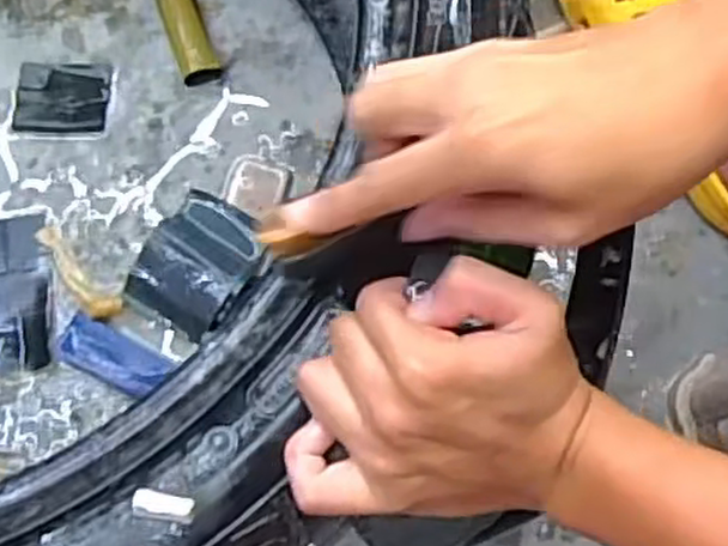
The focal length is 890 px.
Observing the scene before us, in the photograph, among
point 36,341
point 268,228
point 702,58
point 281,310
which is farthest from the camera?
point 36,341

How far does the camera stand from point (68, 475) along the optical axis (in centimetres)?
36.0

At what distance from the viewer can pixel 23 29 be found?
703 mm

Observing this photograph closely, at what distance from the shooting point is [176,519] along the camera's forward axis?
34.3 cm

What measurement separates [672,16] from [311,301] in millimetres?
176

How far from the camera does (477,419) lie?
0.318 metres

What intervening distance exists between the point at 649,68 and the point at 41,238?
491 millimetres

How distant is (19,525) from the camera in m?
0.347

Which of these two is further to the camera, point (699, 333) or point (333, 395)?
point (699, 333)

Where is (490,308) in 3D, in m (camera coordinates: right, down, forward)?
(0.044, 0.012, 0.316)

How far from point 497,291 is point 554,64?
0.081m

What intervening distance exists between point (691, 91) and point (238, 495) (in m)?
0.219

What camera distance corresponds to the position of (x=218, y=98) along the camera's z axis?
683mm

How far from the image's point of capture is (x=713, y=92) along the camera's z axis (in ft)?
0.892

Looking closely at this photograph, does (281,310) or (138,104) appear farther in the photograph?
(138,104)

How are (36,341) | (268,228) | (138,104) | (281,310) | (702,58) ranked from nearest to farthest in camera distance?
(702,58)
(268,228)
(281,310)
(36,341)
(138,104)

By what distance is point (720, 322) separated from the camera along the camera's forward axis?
633 millimetres

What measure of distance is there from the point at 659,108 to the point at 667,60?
15mm

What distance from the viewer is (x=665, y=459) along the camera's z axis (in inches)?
12.57

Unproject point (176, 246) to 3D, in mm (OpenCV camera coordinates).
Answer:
(-131, -19, 615)

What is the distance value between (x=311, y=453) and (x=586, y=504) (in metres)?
0.103

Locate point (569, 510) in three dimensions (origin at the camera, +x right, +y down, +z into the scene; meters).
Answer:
(0.077, 0.089, 0.336)

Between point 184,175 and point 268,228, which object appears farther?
point 184,175
